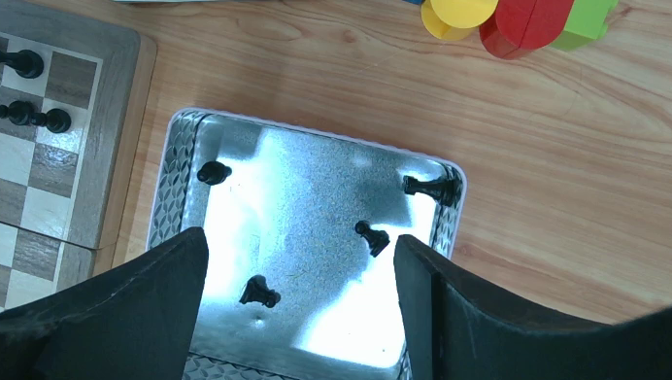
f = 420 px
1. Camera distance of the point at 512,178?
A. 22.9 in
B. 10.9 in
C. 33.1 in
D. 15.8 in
B
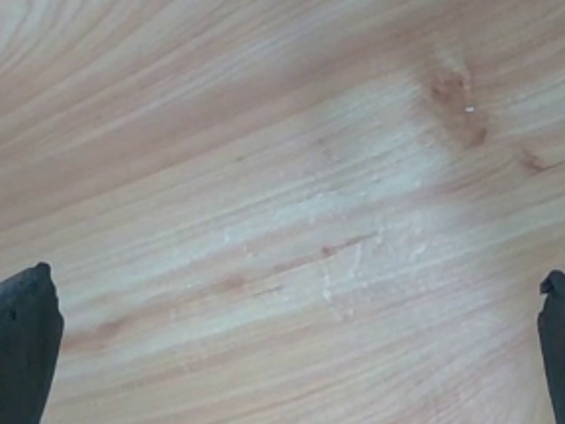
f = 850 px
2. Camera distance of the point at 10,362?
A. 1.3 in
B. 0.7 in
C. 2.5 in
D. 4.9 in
D
